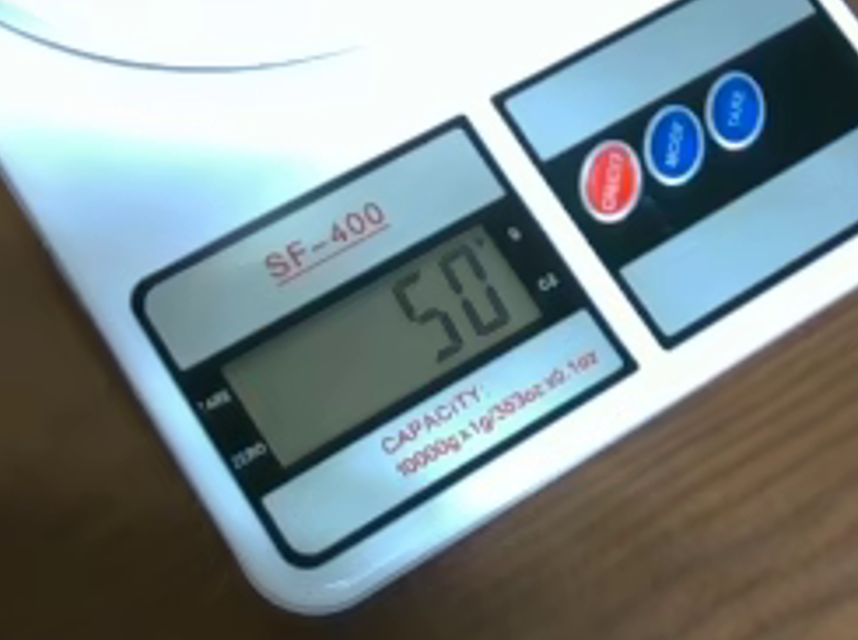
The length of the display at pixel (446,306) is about 50 mm.
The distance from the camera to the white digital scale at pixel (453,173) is 197 mm.
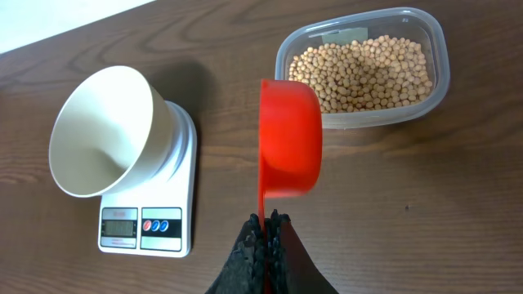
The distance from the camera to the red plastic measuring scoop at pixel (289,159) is 93 mm.
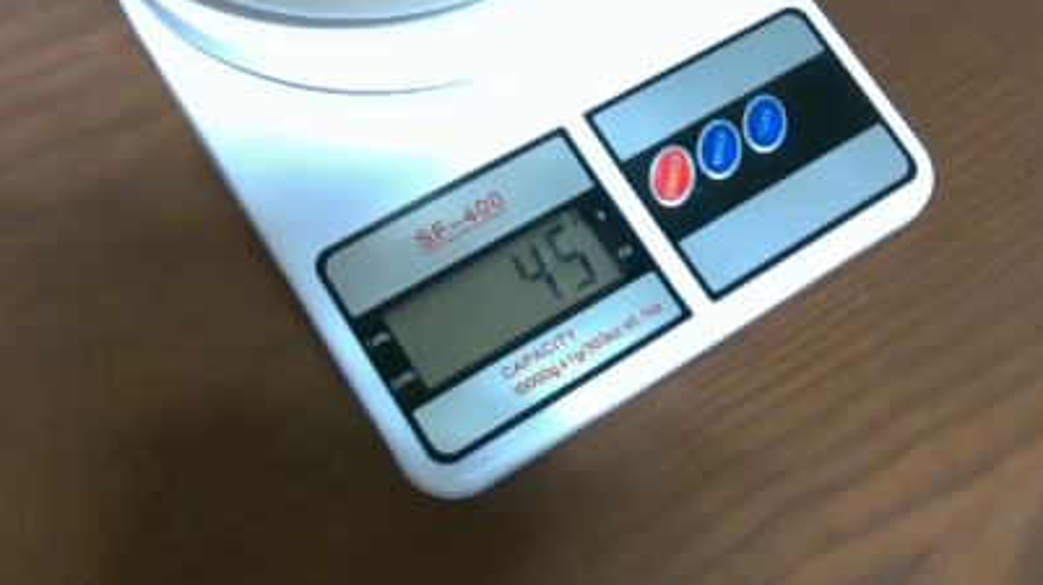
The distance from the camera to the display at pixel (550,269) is 191 mm.
